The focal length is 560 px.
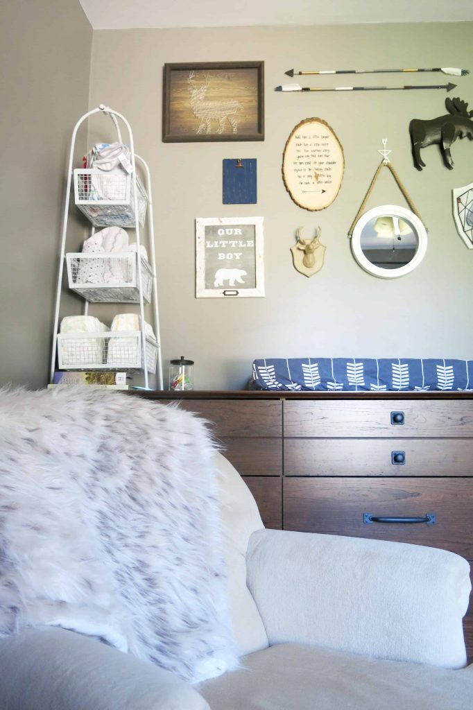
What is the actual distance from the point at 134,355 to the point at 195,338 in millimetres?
539

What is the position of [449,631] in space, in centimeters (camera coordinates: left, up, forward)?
(-37, -48, 98)

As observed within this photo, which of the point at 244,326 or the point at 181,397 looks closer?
the point at 181,397

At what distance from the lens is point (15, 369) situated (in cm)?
214

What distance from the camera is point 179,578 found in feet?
3.05

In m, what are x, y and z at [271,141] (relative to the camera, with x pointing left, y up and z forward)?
(-0.18, 1.10, 2.90)

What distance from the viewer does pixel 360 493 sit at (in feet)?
6.51

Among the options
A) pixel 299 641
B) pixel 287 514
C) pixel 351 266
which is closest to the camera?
pixel 299 641

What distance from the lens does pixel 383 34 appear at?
293 centimetres

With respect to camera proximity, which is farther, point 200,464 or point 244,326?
point 244,326

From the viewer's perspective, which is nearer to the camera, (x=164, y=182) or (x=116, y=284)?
(x=116, y=284)

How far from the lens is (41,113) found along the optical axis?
2.32m

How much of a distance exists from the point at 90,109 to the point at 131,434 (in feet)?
8.04

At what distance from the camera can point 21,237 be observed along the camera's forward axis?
215 centimetres

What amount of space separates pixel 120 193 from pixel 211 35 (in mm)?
1205

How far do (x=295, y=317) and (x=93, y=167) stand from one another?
1156 mm

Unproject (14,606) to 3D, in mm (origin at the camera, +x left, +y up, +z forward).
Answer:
(246, -278, 622)

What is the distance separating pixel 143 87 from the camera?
2.95 meters

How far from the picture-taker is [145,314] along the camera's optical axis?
2811 mm

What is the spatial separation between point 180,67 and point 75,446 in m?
2.62

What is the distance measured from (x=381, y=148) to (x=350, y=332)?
38.1 inches

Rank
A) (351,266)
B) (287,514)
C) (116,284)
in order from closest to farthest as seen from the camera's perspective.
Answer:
(287,514) → (116,284) → (351,266)

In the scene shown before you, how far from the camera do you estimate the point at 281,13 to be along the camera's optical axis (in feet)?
9.40
